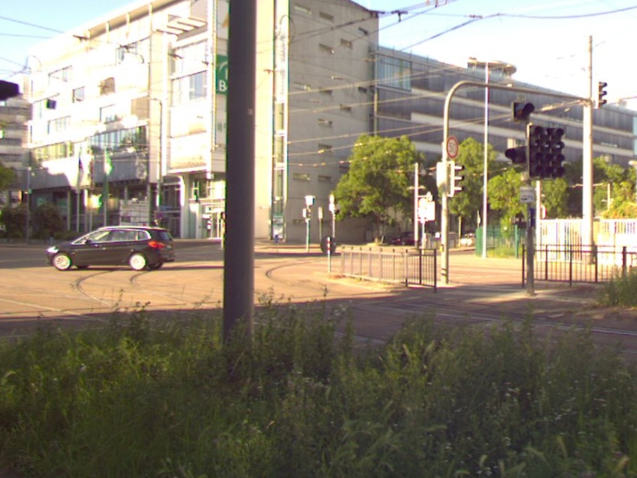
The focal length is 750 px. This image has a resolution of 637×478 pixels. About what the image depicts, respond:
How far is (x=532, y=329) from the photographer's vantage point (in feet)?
36.3

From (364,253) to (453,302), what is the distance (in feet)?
19.0

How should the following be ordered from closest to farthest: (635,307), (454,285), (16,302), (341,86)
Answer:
(635,307) → (16,302) → (454,285) → (341,86)

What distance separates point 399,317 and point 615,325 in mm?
3657

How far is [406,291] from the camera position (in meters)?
17.7

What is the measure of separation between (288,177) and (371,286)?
54.1m

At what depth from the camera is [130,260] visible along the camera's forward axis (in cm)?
2953

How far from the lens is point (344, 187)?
71943mm

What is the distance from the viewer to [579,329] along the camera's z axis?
10.9m

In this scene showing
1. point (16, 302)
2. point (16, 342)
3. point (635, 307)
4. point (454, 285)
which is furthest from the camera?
point (454, 285)

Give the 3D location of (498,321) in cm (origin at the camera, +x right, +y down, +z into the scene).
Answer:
(297, 134, 1218)

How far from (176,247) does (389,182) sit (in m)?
44.2

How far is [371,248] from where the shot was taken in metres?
20.2

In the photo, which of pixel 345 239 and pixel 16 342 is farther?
pixel 345 239

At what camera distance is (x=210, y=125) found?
74.0 m

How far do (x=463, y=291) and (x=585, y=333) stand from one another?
671cm

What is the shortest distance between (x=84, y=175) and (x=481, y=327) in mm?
76039

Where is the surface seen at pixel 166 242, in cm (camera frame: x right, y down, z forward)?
(-546, 11, 2914)

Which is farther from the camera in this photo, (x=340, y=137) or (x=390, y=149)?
(x=340, y=137)

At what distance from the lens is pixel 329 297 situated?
16.8 feet

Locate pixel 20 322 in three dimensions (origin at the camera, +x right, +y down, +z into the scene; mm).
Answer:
(-4645, 1278, 13040)

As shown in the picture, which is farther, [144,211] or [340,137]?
[340,137]

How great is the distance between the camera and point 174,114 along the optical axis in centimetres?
8037
